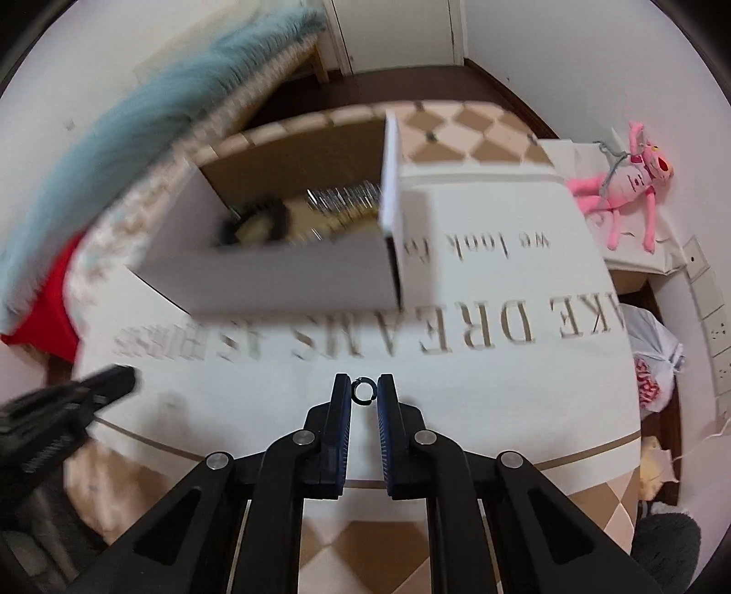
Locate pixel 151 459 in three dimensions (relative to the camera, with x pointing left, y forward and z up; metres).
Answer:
(0.170, 0.154, -0.119)

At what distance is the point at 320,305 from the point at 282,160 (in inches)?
5.11

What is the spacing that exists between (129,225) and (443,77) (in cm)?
195.3

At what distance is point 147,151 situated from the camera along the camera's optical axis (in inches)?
13.75

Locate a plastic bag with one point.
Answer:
[653, 370]

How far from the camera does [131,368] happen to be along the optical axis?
0.14m

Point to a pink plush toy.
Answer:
(634, 182)

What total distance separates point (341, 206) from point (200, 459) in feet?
0.73

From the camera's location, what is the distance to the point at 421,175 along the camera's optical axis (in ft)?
0.74

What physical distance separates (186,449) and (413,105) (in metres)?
0.44

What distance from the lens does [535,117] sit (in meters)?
0.88

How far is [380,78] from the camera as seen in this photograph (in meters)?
1.42

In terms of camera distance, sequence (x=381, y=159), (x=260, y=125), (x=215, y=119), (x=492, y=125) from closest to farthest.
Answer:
(x=381, y=159) → (x=492, y=125) → (x=215, y=119) → (x=260, y=125)

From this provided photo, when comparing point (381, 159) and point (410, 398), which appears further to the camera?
point (381, 159)

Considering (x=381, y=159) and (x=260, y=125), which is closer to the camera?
(x=381, y=159)

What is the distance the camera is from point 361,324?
6.87 inches

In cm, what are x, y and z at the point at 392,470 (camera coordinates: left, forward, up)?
(-0.8, 6.7, -4.3)

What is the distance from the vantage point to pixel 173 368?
7.37 inches

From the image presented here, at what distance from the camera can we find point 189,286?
163 millimetres
